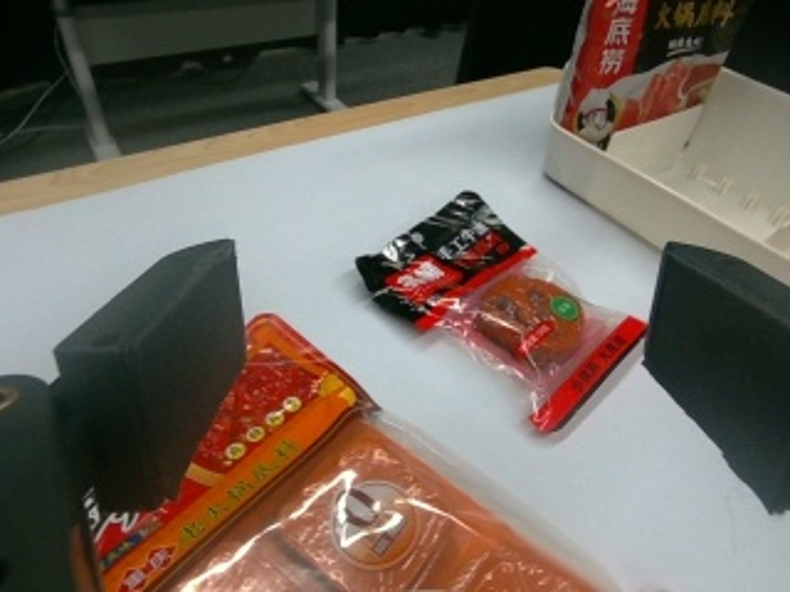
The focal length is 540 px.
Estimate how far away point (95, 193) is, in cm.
38.5
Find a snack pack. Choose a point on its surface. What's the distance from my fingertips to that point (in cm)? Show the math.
Where the fingertips would meet: at (437, 273), depth ≈ 10.8 cm
Snack pack: at (455, 277), depth ≈ 33.6 cm
Ahead = object depth - fingertip depth = 33.6 - 10.8 = 22.8 cm
Right of the fingertips ≈ 2.1 cm
Down from the fingertips ≈ -0.7 cm
Distance = √(ahead² + right² + down²) = √(22.8² + 2.1² + (-0.7)²) = 22.9 cm
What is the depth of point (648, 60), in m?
0.396
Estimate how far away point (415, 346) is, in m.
0.306
